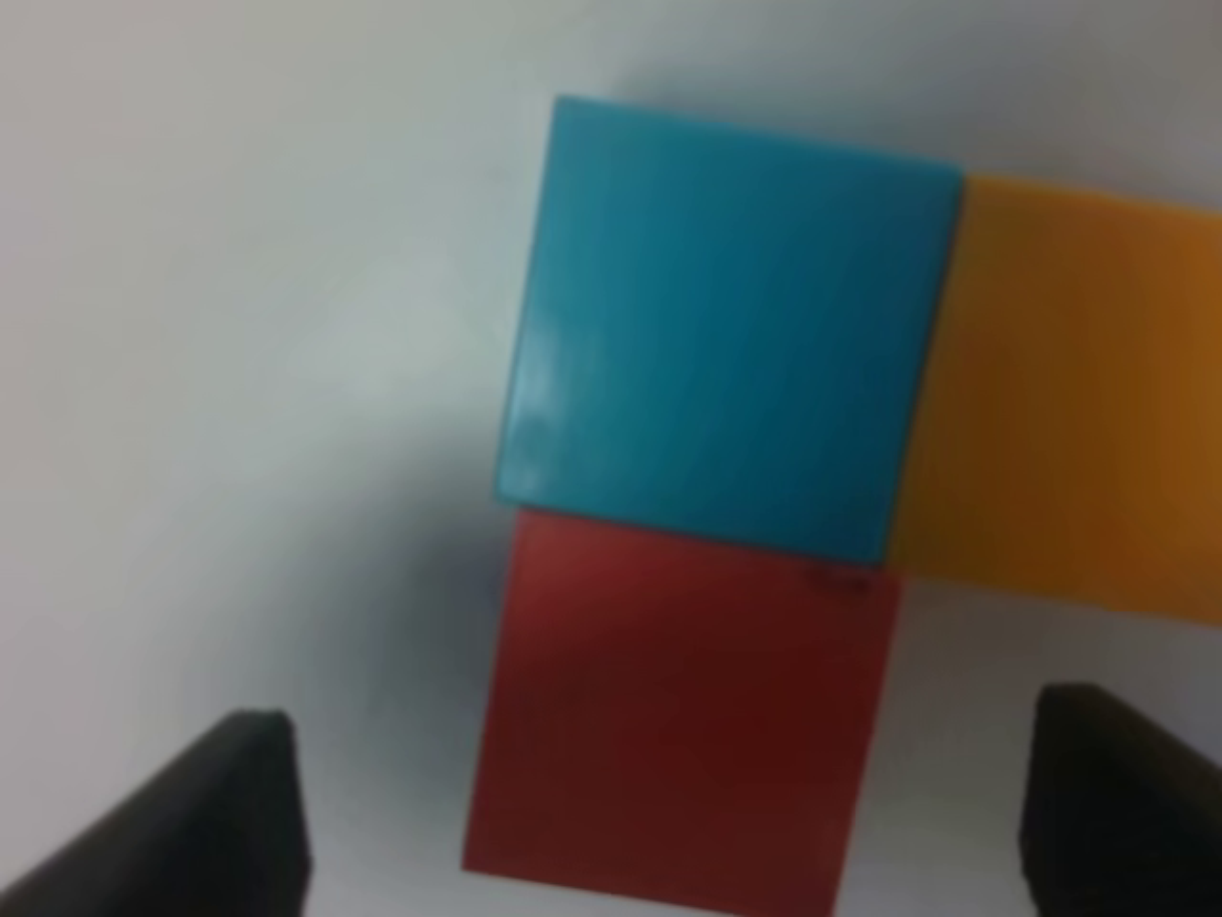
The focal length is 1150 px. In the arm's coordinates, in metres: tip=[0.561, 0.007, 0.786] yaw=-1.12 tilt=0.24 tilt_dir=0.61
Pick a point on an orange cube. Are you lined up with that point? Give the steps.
Orange cube: pixel (1089, 402)
Spot straight below the gripper: (651, 751)
Error right in the image: about 0.046 m
Error up in the image: about 0.037 m
Image right, in the arm's axes = (cos(yaw), sin(yaw)) = (cos(-1.12), sin(-1.12)) = (0.436, -0.900)
Image up, in the arm's axes = (-sin(yaw), cos(yaw)) = (0.900, 0.436)
Move = error right * image right + error up * image up = 0.046 * (0.436, -0.900) + 0.037 * (0.900, 0.436) = (0.053, -0.025) m
Target = tip + move = (0.561, 0.007) + (0.053, -0.025) = (0.614, -0.018) m
Distance to move = sqrt(0.053^2 + (-0.025)^2) = 0.059 m
Lined up (within 0.02 m)? 0.059 >= 0.02, so no
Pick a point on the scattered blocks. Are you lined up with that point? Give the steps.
Scattered blocks: pixel (736, 556)
Spot straight below the gripper: (651, 751)
Error right in the image: about 0.009 m
Error up in the image: about 0.021 m
Image right, in the arm's axes = (cos(yaw), sin(yaw)) = (cos(-1.12), sin(-1.12)) = (0.436, -0.900)
Image up, in the arm's axes = (-sin(yaw), cos(yaw)) = (0.900, 0.436)
Move = error right * image right + error up * image up = 0.009 * (0.436, -0.900) + 0.021 * (0.900, 0.436) = (0.023, 0.001) m
Target = tip + move = (0.561, 0.007) + (0.023, 0.001) = (0.584, 0.008) m
Distance to move = sqrt(0.023^2 + 0.001^2) = 0.023 m
Lined up (within 0.02 m)? 0.023 >= 0.02, so no
